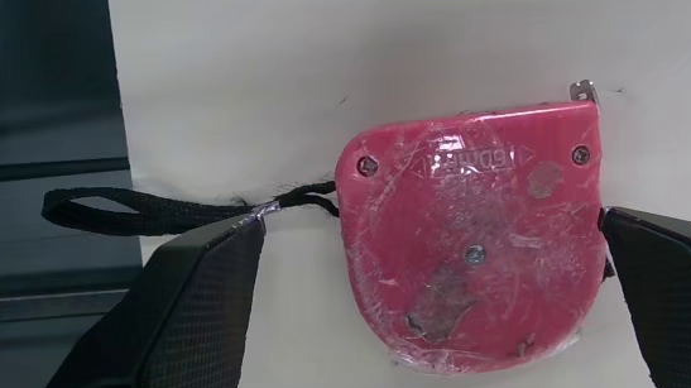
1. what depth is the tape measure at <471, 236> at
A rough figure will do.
It's roughly 10 cm from the lens.
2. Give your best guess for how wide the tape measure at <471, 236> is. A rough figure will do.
Close to 5 cm.
